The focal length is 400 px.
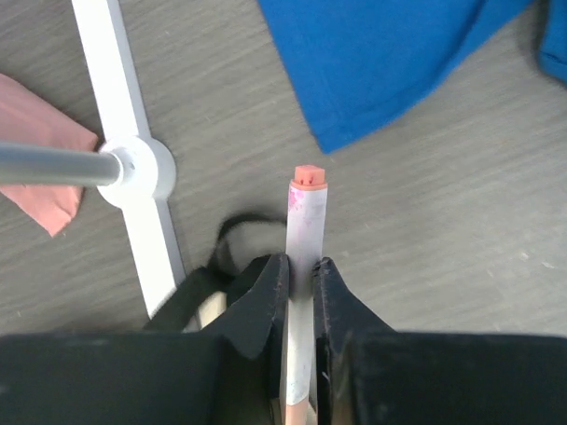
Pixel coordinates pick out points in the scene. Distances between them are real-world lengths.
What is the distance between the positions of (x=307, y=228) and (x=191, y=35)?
0.26 metres

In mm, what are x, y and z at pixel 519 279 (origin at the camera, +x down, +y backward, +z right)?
(48, -276, 169)

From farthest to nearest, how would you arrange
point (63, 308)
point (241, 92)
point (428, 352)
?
point (63, 308)
point (241, 92)
point (428, 352)

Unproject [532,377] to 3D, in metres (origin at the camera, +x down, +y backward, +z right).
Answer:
(0.013, -0.030, 0.019)

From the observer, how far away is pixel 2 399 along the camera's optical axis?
0.03 m

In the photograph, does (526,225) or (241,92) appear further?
(241,92)

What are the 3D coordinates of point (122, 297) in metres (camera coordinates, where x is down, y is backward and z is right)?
(0.072, -0.348, -0.135)

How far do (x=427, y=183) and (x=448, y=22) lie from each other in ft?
0.37

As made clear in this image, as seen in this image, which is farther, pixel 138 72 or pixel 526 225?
pixel 138 72

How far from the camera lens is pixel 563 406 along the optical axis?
2.8 centimetres

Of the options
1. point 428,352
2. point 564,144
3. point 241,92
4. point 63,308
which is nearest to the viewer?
point 428,352

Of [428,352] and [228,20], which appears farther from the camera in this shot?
[228,20]

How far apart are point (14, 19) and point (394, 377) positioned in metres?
0.45

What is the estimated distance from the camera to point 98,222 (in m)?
0.35

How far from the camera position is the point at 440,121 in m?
0.29

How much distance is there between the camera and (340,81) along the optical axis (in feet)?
0.97

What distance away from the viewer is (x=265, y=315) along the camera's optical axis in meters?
0.09

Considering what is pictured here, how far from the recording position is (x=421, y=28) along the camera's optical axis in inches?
11.04

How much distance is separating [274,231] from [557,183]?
0.678ft

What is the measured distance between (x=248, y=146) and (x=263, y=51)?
0.07 m

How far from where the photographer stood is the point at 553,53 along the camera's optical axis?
0.25 meters

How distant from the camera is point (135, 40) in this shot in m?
0.34

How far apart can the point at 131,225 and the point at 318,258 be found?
0.23 meters
